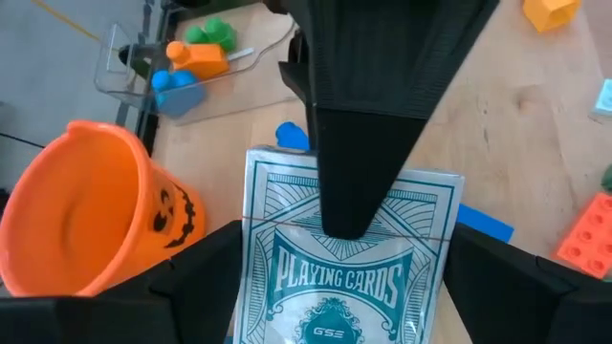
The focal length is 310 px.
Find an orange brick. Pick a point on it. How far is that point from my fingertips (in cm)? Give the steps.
Where the fingertips would meet: pixel (337, 229), depth ≈ 11.0 cm
Orange brick: pixel (196, 57), depth ≈ 41.5 cm
Ahead = object depth - fingertip depth = 41.5 - 11.0 = 30.5 cm
Right of the fingertips ≈ -16.1 cm
Down from the fingertips ≈ -17.7 cm
Distance = √(ahead² + right² + down²) = √(30.5² + (-16.1)² + (-17.7)²) = 38.8 cm
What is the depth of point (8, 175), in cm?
189.2
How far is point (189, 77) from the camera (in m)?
0.42
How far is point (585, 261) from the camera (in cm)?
24.0
